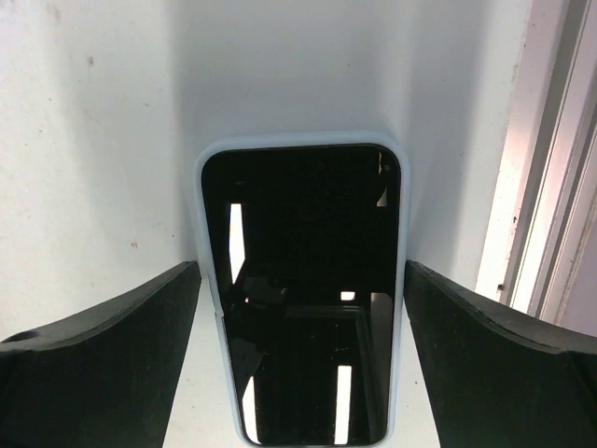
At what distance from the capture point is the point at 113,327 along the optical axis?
83 mm

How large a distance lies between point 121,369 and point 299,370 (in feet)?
0.31

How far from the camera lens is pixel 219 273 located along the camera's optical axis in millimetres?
147

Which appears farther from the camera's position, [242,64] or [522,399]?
[242,64]

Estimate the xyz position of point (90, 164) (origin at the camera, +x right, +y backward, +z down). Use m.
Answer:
(-0.082, -0.140, -0.024)

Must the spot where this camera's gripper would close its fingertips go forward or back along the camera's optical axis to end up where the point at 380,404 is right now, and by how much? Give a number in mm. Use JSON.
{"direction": "forward", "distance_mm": 24}

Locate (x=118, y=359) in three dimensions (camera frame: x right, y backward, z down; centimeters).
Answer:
(-4.4, -8.6, 3.1)

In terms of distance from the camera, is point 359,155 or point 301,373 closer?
point 359,155

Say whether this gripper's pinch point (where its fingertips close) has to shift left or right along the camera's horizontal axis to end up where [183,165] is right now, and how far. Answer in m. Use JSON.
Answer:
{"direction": "left", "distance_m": 0.045}

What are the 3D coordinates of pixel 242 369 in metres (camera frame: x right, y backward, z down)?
(-0.028, -0.165, 0.065)

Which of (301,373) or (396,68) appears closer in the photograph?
(396,68)

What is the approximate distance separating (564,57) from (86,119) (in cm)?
18.3

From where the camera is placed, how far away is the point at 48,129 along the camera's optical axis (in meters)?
0.14

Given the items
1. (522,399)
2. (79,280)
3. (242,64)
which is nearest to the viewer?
(522,399)

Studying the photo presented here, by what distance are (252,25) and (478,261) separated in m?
0.13

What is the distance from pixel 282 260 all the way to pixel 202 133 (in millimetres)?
57

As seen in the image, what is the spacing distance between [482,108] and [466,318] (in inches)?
3.28

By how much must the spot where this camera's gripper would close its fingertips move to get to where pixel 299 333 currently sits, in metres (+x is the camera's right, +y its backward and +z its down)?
(0.000, -0.009, 0.029)

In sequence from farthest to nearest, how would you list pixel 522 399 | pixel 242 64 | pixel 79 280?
pixel 79 280 > pixel 242 64 > pixel 522 399

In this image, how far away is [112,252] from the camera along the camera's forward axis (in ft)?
0.51

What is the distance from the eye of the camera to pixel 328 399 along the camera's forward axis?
0.17 m

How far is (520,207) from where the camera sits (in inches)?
6.31

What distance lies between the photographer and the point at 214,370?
0.17m

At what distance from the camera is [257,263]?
0.14 metres

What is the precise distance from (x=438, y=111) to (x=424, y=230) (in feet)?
0.15

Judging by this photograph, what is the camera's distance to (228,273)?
147 mm

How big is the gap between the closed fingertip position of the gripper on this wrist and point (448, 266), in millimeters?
65
